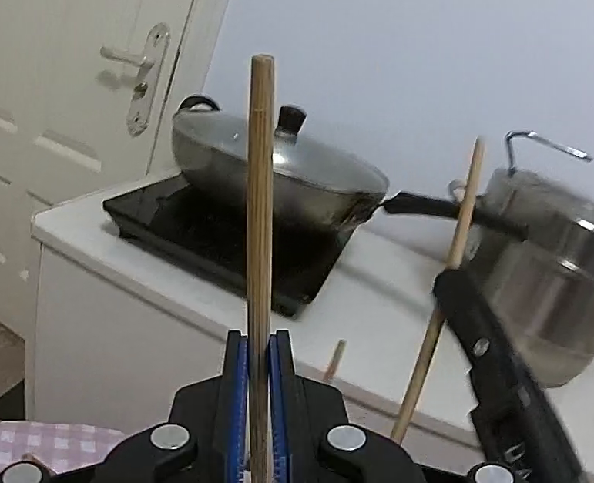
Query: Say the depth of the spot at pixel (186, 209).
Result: 615 mm from the camera.
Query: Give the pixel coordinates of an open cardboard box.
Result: I can't find the open cardboard box in this picture.
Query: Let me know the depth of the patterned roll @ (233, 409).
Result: I can't see the patterned roll here.
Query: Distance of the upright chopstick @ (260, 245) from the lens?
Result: The upright chopstick @ (260, 245) sits about 110 mm away.
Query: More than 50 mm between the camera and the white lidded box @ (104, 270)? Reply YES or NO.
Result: I can't spot any white lidded box.
